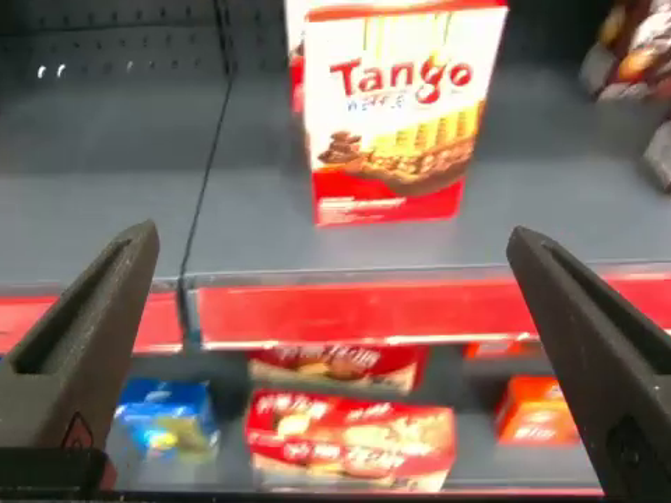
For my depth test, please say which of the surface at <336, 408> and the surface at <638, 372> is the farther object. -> surface at <336, 408>
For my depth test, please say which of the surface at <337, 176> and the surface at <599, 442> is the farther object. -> surface at <337, 176>
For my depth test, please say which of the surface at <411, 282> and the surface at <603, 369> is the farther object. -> surface at <411, 282>
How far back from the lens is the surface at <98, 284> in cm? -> 9.3
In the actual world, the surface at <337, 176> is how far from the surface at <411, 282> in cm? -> 8.0
